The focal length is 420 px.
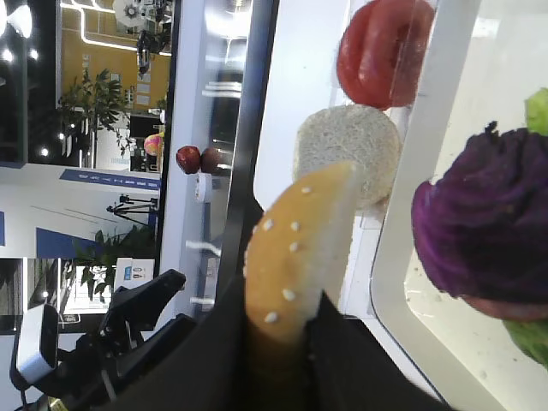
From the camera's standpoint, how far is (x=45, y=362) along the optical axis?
14.23 inches

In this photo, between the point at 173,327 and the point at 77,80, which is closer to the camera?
the point at 173,327

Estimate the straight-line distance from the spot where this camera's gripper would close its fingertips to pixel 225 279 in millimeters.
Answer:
808

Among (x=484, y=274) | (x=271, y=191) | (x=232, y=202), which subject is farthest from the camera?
(x=232, y=202)

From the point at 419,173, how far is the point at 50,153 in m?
5.68

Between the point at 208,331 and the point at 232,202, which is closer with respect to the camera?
the point at 208,331

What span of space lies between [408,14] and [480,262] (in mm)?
197

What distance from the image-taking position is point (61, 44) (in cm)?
509.9

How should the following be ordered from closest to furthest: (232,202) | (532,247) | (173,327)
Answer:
(532,247)
(173,327)
(232,202)

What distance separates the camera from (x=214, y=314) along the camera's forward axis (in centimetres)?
9.3

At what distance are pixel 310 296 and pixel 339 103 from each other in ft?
1.29

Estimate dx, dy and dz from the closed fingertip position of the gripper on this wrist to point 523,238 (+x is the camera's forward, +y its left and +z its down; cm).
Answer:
(4.2, -9.5, -1.5)

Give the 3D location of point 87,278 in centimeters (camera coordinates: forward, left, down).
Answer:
(432.7, 193.7, 88.5)

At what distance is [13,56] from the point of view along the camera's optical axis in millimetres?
5116

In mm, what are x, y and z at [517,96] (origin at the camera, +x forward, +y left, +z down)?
(235, -135, -54)

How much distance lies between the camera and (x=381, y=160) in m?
0.33

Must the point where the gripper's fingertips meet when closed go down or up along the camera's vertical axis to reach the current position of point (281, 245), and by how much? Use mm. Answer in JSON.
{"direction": "up", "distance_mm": 21}

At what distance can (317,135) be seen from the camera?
0.32 metres

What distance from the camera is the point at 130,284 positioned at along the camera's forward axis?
184.4 centimetres

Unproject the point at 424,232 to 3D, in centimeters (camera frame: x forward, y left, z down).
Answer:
(21.2, -7.5, 2.0)

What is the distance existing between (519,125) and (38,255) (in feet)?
16.19

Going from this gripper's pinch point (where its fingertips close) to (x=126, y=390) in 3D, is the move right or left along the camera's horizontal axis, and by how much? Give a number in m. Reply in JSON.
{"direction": "left", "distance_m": 0.023}

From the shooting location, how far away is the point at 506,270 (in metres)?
0.17

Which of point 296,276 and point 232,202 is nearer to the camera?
point 296,276

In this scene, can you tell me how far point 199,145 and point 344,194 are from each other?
4.222ft

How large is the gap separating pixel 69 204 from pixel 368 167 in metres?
4.69

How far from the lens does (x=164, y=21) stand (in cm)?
455.4
